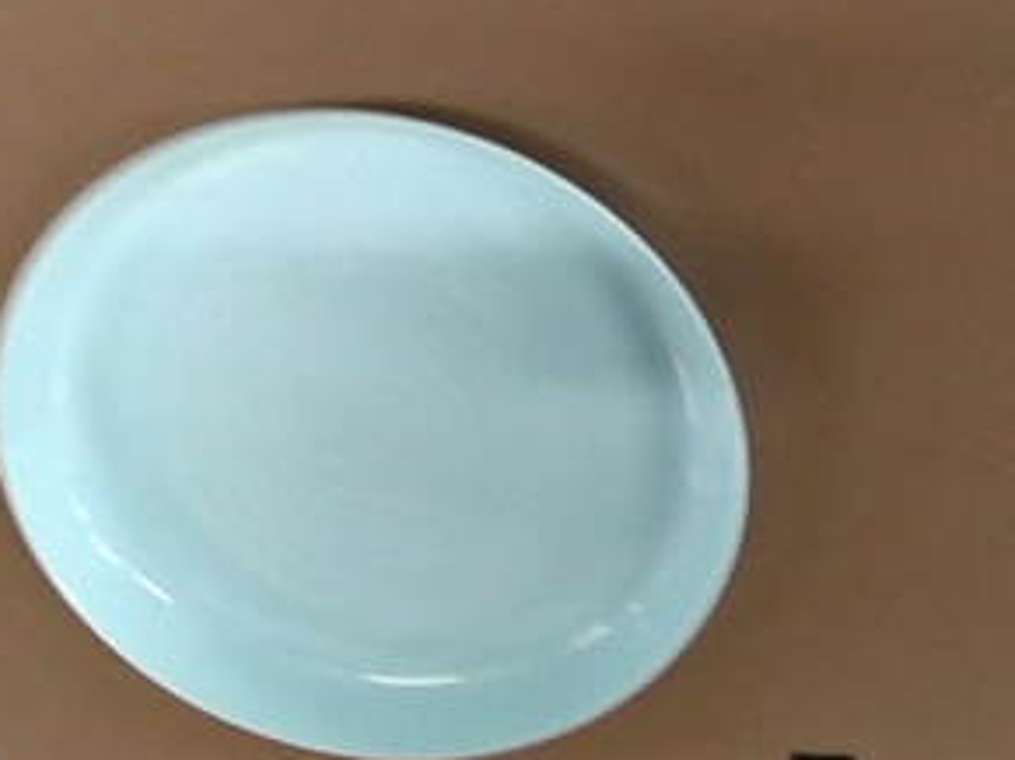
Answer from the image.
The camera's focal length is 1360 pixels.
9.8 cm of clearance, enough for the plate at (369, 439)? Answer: No.
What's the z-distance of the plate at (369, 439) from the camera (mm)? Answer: 344 mm.
